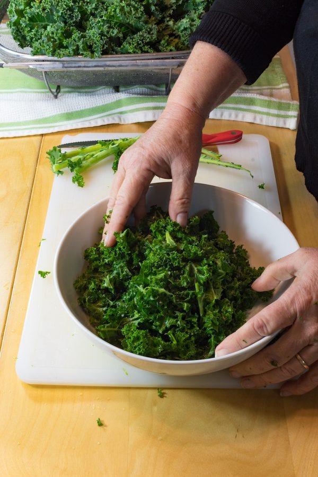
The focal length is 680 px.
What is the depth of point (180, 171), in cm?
74.9
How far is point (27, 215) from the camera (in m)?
0.885
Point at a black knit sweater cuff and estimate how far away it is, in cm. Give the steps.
Pixel: (235, 43)
Endpoints: (203, 18), (266, 66)
Span in the image = sqrt((266 - 203)**2 + (66 - 18)**2) = 79 px
True span ~ 8.9 cm
Depth = focal length * true span / span in the image = 680 * 8.9 / 79 = 76.6 cm
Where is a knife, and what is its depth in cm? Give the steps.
Pixel: (206, 140)
Endpoints: (58, 147), (241, 137)
Span in the image = sqrt((241 - 58)**2 + (147 - 137)**2) = 183 px
True span ~ 25.1 cm
Depth = focal length * true span / span in the image = 680 * 25.1 / 183 = 93.3 cm
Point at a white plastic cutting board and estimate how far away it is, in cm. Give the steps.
Pixel: (56, 326)
Endpoints: (28, 381), (245, 135)
Span in the image = sqrt((245 - 28)**2 + (381 - 135)**2) = 328 px
True span ~ 36.9 cm
Depth = focal length * true span / span in the image = 680 * 36.9 / 328 = 76.5 cm
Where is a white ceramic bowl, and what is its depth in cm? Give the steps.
Pixel: (230, 220)
Endpoints: (60, 299), (287, 229)
Span in the image = sqrt((287 - 60)**2 + (299 - 229)**2) = 238 px
True span ~ 26.4 cm
Depth = focal length * true span / span in the image = 680 * 26.4 / 238 = 75.4 cm
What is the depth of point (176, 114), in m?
0.762
